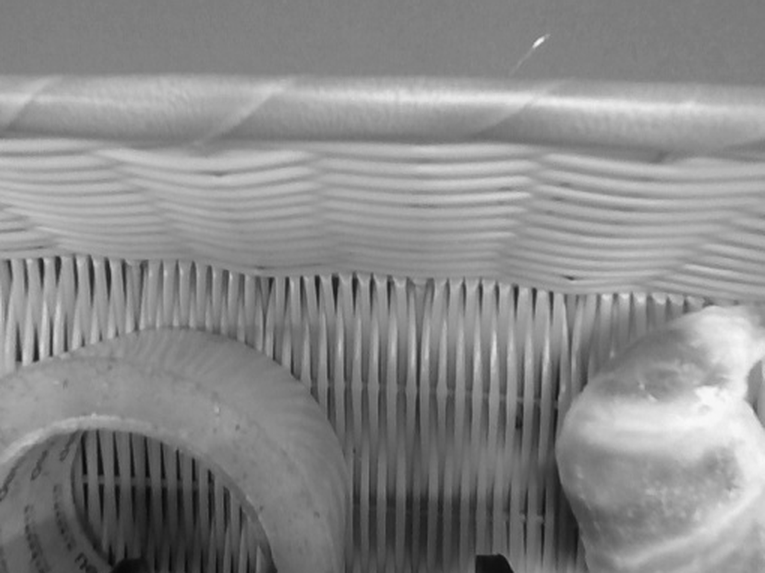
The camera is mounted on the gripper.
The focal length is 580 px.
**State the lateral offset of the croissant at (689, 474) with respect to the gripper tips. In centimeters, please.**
8.8 centimetres to the right.

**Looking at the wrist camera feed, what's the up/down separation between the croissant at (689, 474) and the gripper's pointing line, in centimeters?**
3.6 centimetres up.

